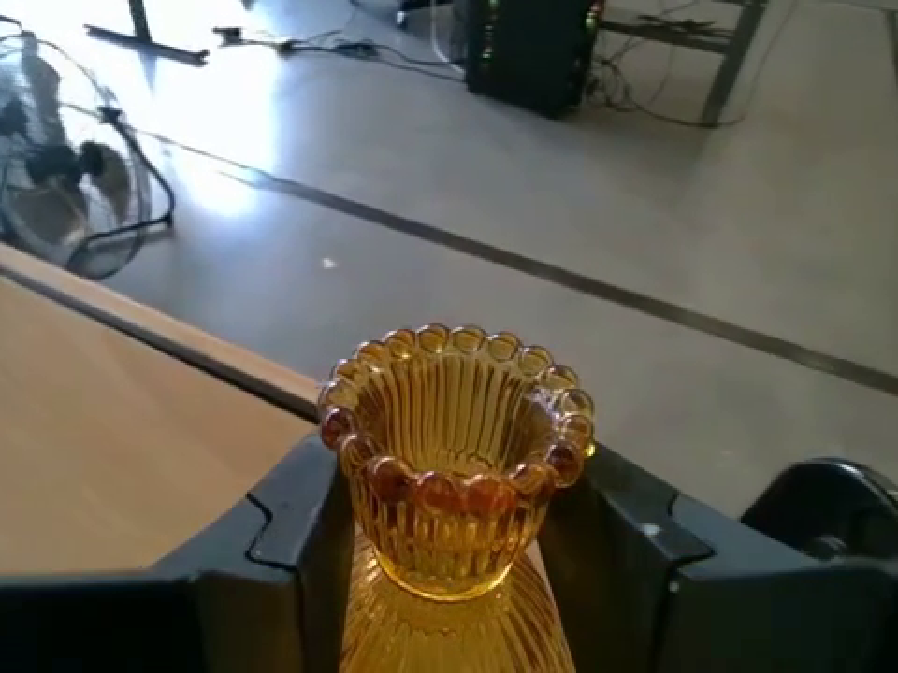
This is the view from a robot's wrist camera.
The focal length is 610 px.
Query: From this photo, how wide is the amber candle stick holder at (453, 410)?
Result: Approx. 39 millimetres
